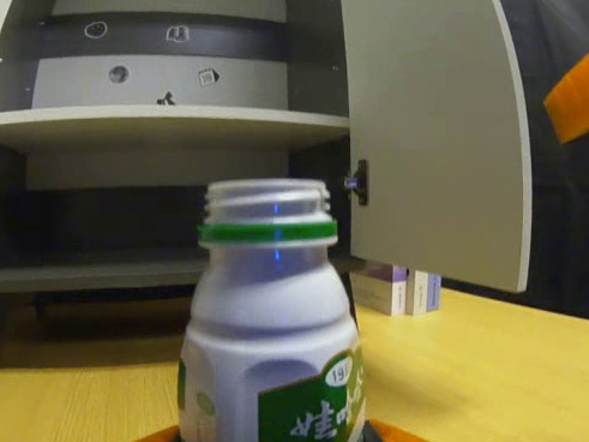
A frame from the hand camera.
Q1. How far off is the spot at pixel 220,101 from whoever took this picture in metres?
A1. Looks like 0.718 meters.

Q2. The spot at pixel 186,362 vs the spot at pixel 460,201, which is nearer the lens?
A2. It's the spot at pixel 186,362.

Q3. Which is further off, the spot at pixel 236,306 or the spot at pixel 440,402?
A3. It's the spot at pixel 440,402.

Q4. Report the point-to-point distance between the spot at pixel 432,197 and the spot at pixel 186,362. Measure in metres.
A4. I get 0.329 meters.

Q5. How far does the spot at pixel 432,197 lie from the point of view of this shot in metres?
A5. About 0.371 meters from the camera.

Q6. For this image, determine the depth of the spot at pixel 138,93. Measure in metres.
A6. Maybe 0.654 meters.

